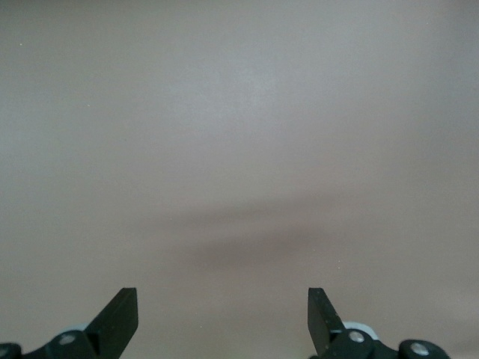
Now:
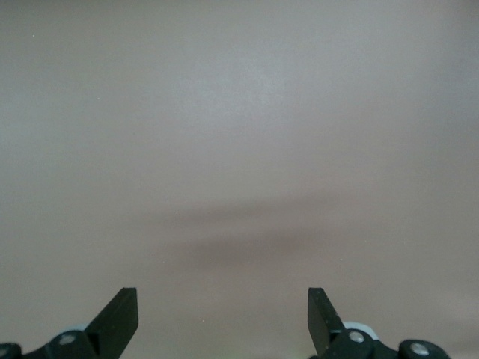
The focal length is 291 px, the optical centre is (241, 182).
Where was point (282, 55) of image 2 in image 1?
[272, 56]
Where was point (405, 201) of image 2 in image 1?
[401, 200]
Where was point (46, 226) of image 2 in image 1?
[40, 235]
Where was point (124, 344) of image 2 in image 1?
on the gripper
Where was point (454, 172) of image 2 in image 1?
[450, 169]
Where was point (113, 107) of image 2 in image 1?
[103, 113]
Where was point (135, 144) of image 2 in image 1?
[127, 150]
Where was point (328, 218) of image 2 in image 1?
[324, 219]
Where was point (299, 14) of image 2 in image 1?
[288, 14]
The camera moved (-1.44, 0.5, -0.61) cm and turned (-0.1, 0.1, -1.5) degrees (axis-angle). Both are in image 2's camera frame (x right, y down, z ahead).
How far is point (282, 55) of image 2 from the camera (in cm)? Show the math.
Match in image 1: (272, 56)
Lens distortion: small
Corrected for the turn = (272, 56) rotated by (0.1, -0.1, 1.5) degrees = (275, 56)
Disparity in x = 275 - 282 = -7 px, too small to triangulate
Depth by eye ≈ 56.9 cm
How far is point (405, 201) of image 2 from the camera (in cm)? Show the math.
Match in image 1: (401, 200)
Lens distortion: small
Corrected for the turn = (401, 200) rotated by (0.1, -0.1, 1.5) degrees = (400, 204)
Disparity in x = 400 - 405 = -5 px, too small to triangulate
Depth by eye ≈ 62.0 cm
